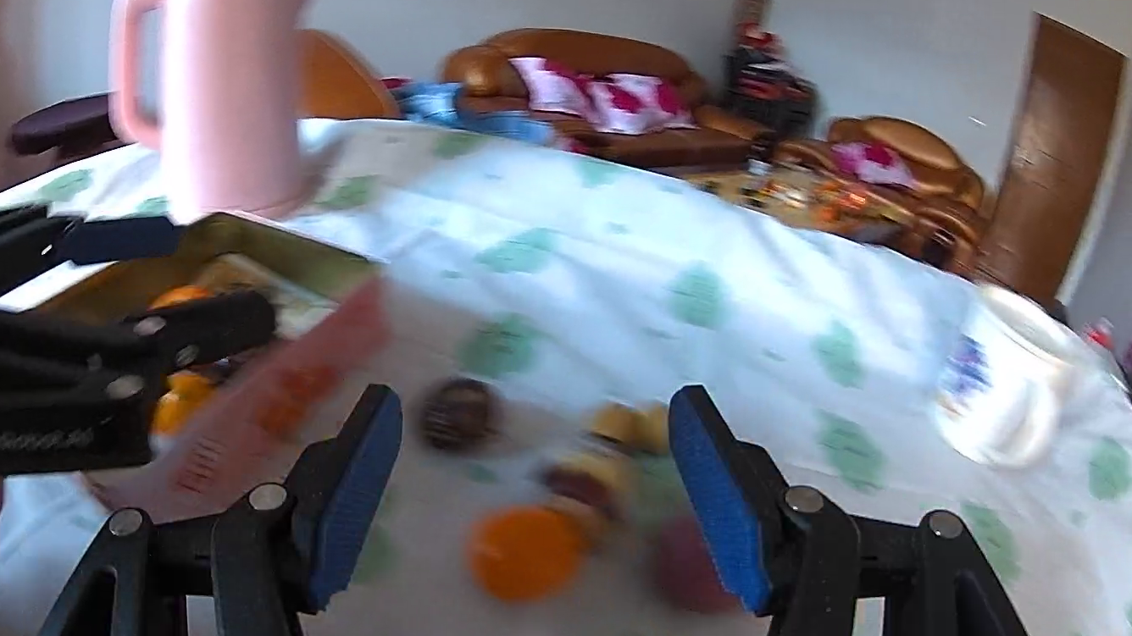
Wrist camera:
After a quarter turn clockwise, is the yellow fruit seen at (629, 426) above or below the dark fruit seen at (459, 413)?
below
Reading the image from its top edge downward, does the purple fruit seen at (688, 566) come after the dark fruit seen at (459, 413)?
yes
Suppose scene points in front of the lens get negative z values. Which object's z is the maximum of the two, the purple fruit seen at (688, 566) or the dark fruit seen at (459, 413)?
the purple fruit
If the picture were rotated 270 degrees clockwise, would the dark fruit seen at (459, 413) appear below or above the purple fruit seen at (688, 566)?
below
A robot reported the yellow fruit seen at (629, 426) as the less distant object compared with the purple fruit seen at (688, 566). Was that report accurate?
no
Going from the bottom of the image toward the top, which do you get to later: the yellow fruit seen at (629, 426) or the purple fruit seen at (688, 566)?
the yellow fruit
